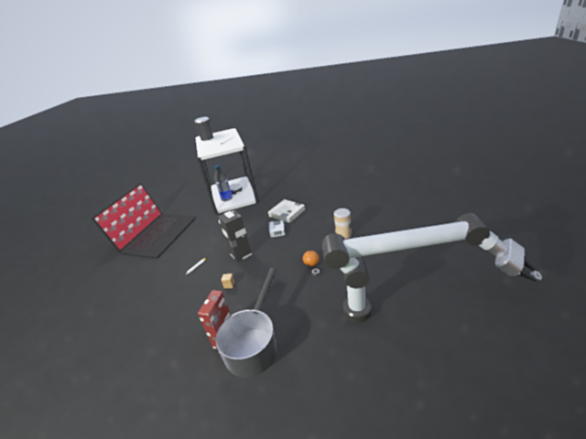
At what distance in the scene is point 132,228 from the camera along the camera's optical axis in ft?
5.332

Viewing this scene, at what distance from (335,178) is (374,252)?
3.293 ft

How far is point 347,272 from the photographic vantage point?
3.113ft

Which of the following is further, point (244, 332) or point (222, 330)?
point (244, 332)

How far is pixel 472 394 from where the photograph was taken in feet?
2.688

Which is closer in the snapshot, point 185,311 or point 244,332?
point 244,332

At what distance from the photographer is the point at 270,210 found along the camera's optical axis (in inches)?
64.46

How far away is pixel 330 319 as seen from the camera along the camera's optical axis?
42.12 inches

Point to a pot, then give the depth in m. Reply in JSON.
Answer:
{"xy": [248, 338], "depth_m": 1.048}

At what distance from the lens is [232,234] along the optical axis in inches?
51.62

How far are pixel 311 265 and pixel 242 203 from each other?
656 millimetres

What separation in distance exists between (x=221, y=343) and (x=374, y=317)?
0.487 m

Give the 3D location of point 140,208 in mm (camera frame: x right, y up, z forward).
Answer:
(-789, 59, 1686)

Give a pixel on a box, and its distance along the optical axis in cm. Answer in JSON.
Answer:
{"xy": [276, 229], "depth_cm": 149.4}

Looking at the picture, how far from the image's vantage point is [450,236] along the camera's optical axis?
963 millimetres

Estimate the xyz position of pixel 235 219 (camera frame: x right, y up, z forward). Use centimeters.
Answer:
(-22.7, 0.2, 129.1)

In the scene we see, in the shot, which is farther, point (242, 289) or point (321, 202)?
point (321, 202)

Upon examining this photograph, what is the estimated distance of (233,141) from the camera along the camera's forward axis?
168.9 centimetres

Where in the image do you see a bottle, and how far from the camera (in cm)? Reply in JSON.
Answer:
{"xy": [222, 185], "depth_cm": 175.4}

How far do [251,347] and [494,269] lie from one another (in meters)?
0.882
